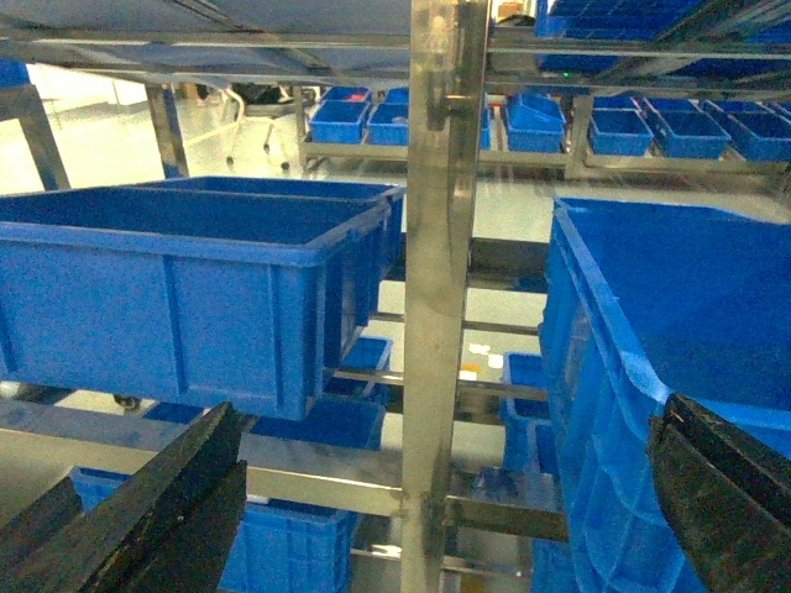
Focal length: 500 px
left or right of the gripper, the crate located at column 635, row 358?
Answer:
Right
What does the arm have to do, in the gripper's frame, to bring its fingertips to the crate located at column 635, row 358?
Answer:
Right by 11.7 centimeters / down by 9.2 centimeters / forward by 14.5 centimeters
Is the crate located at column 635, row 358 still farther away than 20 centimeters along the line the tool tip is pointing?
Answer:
No
